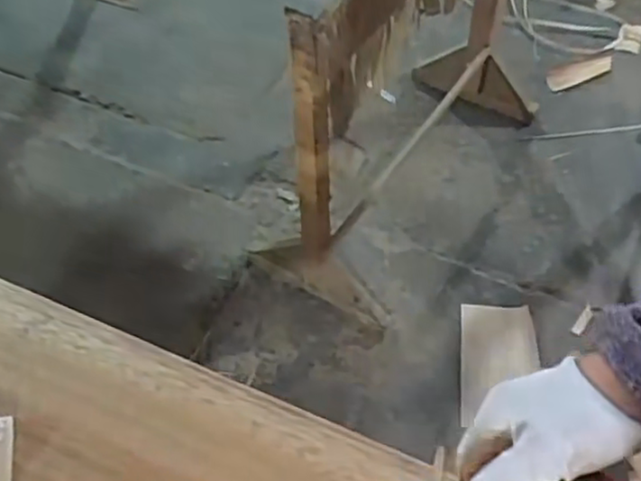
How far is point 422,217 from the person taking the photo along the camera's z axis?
1.603 m

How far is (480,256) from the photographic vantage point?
59.70 inches

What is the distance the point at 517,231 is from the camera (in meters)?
1.577

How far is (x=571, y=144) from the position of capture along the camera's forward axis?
1.760 meters

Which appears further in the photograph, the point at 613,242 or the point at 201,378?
the point at 613,242

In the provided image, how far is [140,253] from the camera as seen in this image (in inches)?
63.97

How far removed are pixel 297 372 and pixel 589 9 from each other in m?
1.516

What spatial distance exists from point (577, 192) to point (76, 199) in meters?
1.225

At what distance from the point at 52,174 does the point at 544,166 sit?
3.976 ft

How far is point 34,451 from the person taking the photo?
48.7 cm

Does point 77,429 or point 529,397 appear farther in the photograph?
point 77,429

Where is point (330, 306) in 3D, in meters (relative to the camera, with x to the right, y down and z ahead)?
(0.022, 0.138, 1.460)

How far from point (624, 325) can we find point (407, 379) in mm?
1052

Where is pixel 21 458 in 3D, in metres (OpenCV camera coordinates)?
(-0.198, 0.145, 0.488)

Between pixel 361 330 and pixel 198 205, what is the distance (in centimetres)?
49.7

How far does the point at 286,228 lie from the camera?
1646mm

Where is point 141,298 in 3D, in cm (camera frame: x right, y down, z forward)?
(-38.6, 12.6, 156.1)

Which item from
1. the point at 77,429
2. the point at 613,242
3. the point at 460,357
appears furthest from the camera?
the point at 613,242

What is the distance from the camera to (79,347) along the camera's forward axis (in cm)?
52.8

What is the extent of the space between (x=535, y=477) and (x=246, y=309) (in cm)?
118.4

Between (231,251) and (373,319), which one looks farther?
(231,251)

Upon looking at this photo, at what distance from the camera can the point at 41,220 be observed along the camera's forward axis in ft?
5.445

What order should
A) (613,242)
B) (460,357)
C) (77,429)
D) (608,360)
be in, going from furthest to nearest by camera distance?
(613,242), (460,357), (77,429), (608,360)
